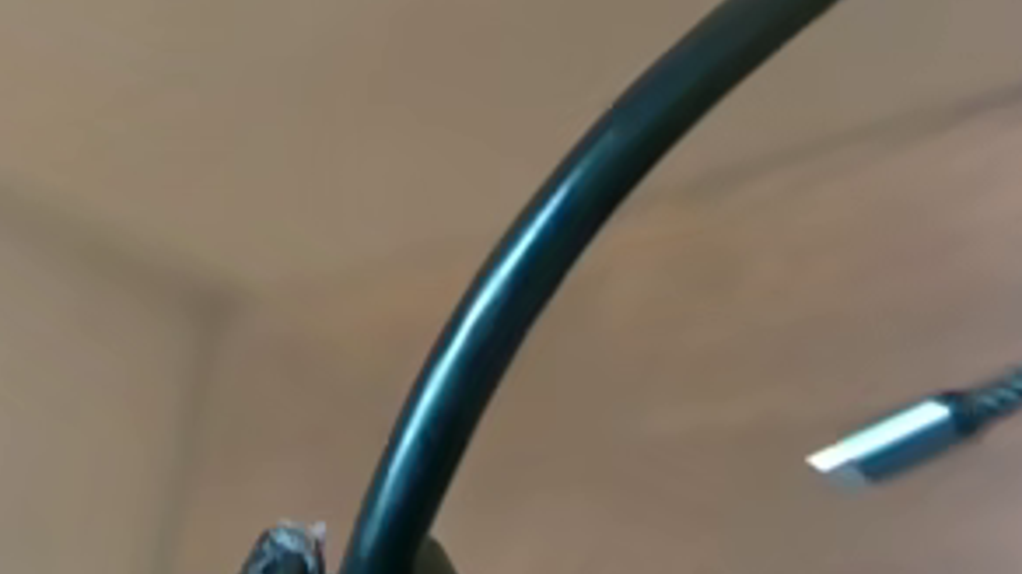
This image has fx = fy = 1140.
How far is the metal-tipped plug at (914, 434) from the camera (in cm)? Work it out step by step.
Actual size ≈ 7.6 cm
Edge pixels: (830, 477), (965, 409)
Size in the image = sqrt((965 - 830)^2 + (477 - 409)^2) = 151 px
Depth = focal length * actual size / size in the image = 1140 * 7.6 / 151 = 57.4 cm
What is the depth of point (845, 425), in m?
0.599
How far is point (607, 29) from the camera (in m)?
0.603
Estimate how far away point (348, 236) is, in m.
0.905
